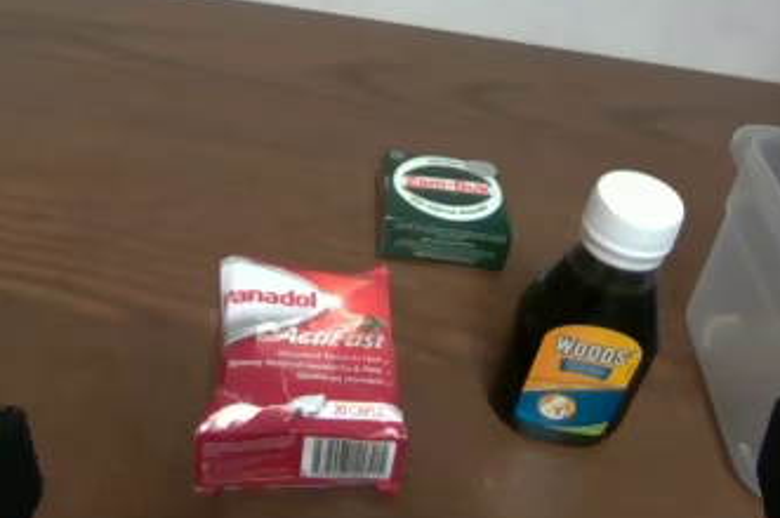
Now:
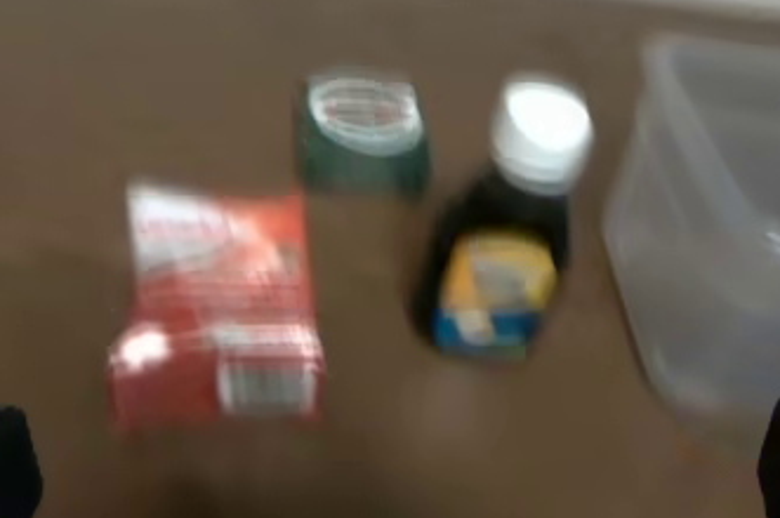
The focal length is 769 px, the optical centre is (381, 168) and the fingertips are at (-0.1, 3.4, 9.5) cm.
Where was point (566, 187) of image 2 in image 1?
[657, 274]
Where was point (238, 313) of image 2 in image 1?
[324, 386]
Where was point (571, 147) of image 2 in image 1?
[665, 235]
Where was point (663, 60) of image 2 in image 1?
[754, 147]
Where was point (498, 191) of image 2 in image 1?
[587, 276]
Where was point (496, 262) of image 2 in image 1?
[581, 345]
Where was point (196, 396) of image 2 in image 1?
[280, 466]
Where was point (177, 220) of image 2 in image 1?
[265, 288]
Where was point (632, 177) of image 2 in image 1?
[717, 262]
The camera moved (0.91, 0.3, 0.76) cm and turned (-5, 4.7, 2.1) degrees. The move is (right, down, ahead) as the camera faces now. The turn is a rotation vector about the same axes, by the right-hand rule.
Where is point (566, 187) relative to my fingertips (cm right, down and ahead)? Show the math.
In image 1: (657, 274)
Lens distortion: small
Without the rotation = (657, 274) rotated by (5, -4.7, -2.1) degrees = (588, 196)
Disparity in x = 588 - 566 = 22 px
Pixels from centre = 588 - 381 = 207 px
Depth = (focal length * move right - pixels from centre * move ahead) / disparity = (769 * 0.91 - 207 * 0.76) / 22 = (699.79 - 157.32) / 22 = 542.47 / 22 = 24.7 cm
Right of the camera = (x - centre x) * depth / focal length = (566 - 381) * 24.7 / 769 = 5.9 cm
Down from the camera = (y - centre y) * depth / focal length = (187 - 168) * 24.7 / 769 = 0.6 cm
Offset = (right, down, depth) - fingertips = (5.9, 0.6, 24.7) - (-0.1, 3.4, 9.5) = (6.0, -2.8, 15.2) cm
Would closing now pinch that exact spot? no
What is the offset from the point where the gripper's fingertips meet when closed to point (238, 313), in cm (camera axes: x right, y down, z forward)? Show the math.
In image 1: (324, 386)
Lens distortion: small
Without the rotation = (324, 386) rotated by (5, -4.7, -2.1) degrees = (269, 320)
Disparity in x = 269 - 238 = 31 px
Pixels from centre = 269 - 381 = -112 px
Depth = (focal length * move right - pixels from centre * move ahead) / disparity = (769 * 0.91 - (-112) * 0.76) / 31 = (699.79 - (-85.12)) / 31 = 784.91 / 31 = 25.3 cm
Right of the camera = (x - centre x) * depth / focal length = (238 - 381) * 25.3 / 769 = -4.7 cm
Down from the camera = (y - centre y) * depth / focal length = (313 - 168) * 25.3 / 769 = 4.8 cm
Offset = (right, down, depth) - fingertips = (-4.7, 4.8, 25.3) - (-0.1, 3.4, 9.5) = (-4.6, 1.4, 15.8) cm
Would closing now pinch that exact spot? no
